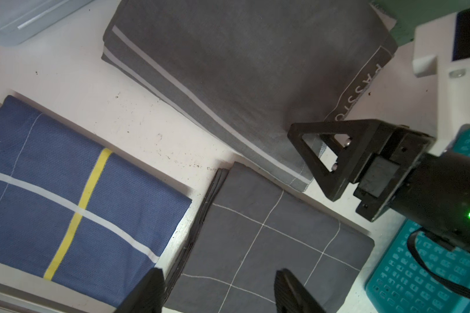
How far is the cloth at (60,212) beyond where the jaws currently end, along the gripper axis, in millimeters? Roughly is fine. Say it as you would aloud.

One hundred fourteen millimetres.

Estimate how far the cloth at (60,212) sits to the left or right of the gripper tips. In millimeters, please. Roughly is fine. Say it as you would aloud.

Left by one hundred seventy-nine millimetres.

